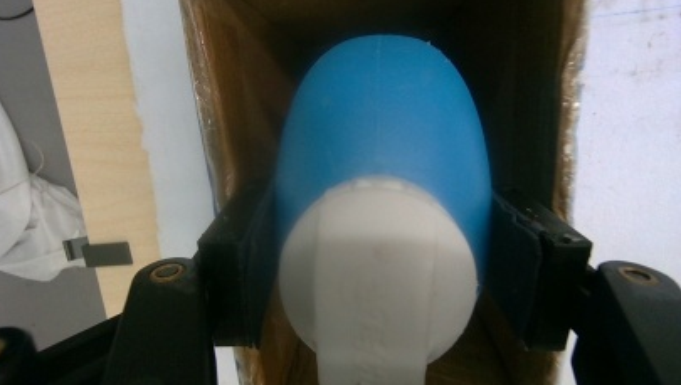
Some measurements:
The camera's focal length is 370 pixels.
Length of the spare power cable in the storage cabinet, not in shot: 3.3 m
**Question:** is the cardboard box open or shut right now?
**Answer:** open

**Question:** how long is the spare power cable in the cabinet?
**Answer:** The spare power cable is 3.3 m long.

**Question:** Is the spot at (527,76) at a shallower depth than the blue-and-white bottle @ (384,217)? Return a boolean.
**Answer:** False

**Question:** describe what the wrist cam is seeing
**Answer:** A blue and white plastic bottle-like object sits between two black gripper fingers, with a brown cardboard box behind it.

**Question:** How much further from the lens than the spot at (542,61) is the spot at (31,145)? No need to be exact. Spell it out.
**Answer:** Eighty-nine centimetres.

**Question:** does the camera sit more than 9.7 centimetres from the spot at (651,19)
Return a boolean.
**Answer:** True

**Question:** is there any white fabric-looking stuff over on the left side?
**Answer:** Yes, there's some white crumpled material at the left edge.

